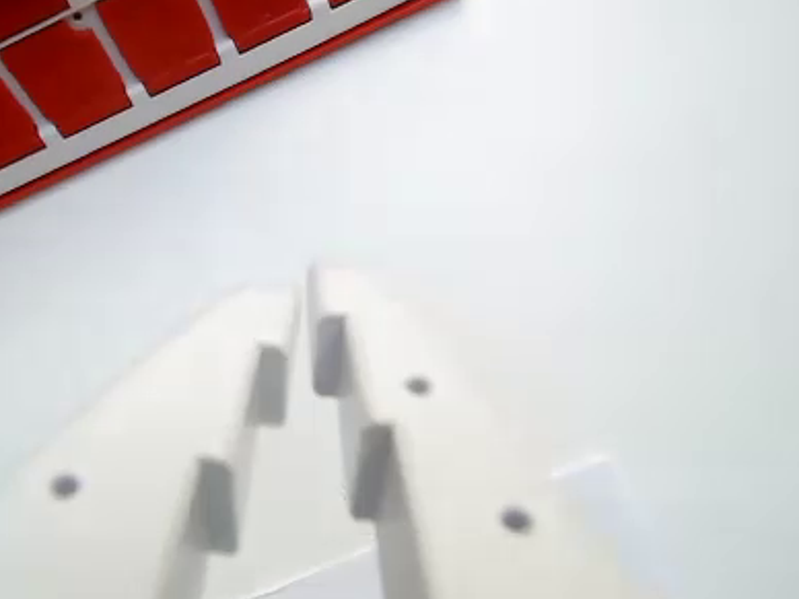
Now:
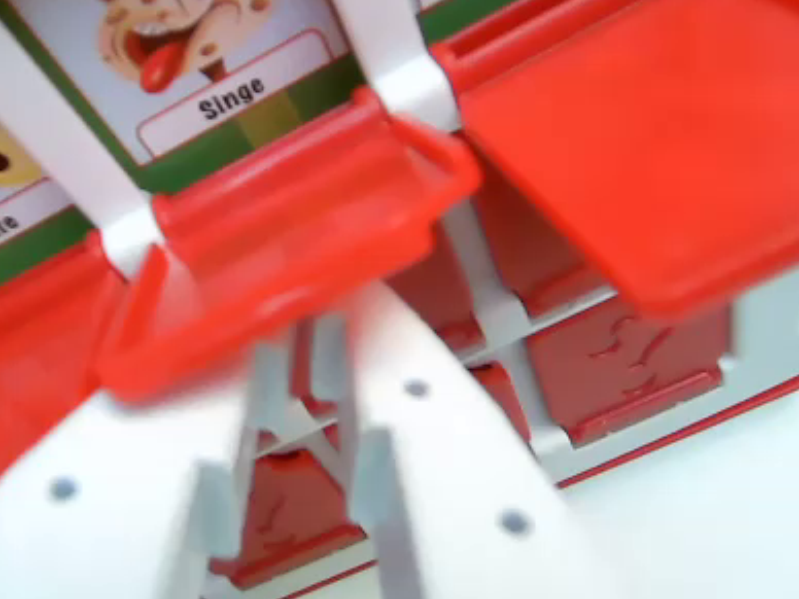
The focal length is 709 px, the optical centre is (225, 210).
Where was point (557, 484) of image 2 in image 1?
[321, 47]
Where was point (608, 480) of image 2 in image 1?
[358, 51]
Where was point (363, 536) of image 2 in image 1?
[219, 59]
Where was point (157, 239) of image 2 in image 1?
out of view
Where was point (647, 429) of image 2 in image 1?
[371, 2]
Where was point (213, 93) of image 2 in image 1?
out of view
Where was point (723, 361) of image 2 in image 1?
out of view
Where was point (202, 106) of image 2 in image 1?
out of view
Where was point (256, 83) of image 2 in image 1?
out of view
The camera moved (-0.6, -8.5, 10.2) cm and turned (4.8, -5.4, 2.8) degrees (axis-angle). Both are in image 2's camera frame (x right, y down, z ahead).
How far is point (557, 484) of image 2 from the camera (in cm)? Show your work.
In image 1: (321, 47)
Lens distortion: small
Without the rotation = (321, 47) rotated by (-4.8, 5.4, -2.8) degrees = (381, 100)
Parallax in y = 100 − 484 = -384 px
Pixels from centre = 100 − 210 = -110 px
Depth = (focal length × move down − pixels from centre × move ahead) / parallax = (709 × (-8.5) − (-110) × 10.2) / (-384) = (-6026.5 − (-1122)) / (-384) = -4904.5 / (-384) = 12.8 cm
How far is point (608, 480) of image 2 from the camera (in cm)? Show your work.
In image 1: (358, 51)
Lens distortion: small
Without the rotation = (358, 51) rotated by (-4.8, 5.4, -2.8) degrees = (419, 102)
Parallax in y = 102 − 480 = -378 px
Pixels from centre = 102 − 210 = -108 px
Depth = (focal length × move down − pixels from centre × move ahead) / parallax = (709 × (-8.5) − (-108) × 10.2) / (-378) = (-6026.5 − (-1101.6)) / (-378) = -4924.9 / (-378) = 13.0 cm
